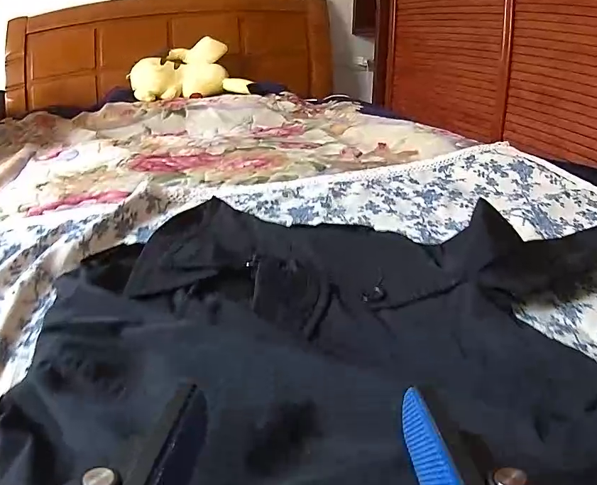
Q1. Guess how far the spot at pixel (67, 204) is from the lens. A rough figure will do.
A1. ~73 cm

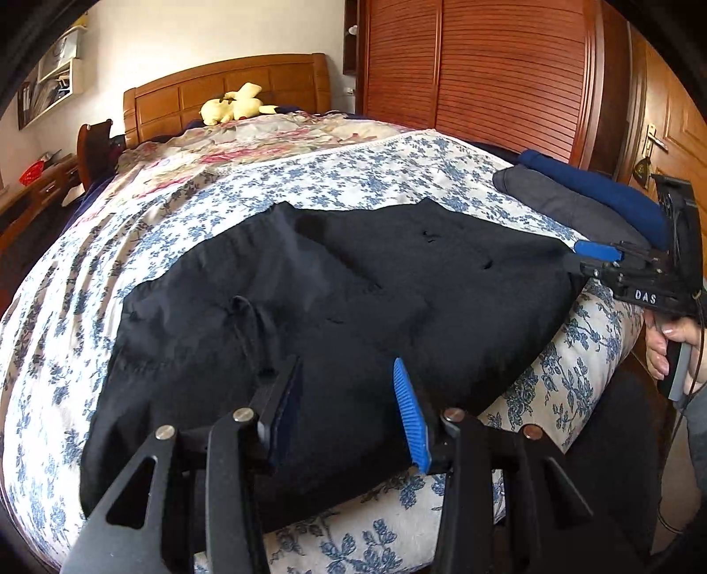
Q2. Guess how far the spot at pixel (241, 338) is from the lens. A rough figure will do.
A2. ~18 cm

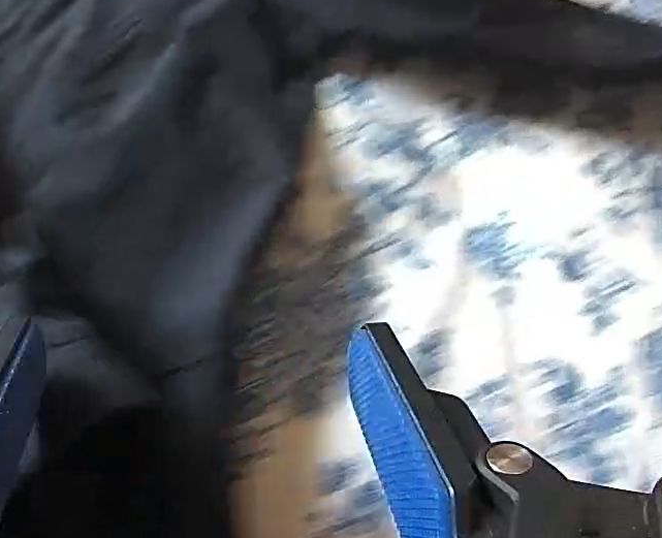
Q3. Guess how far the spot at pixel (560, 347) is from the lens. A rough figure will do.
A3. ~22 cm

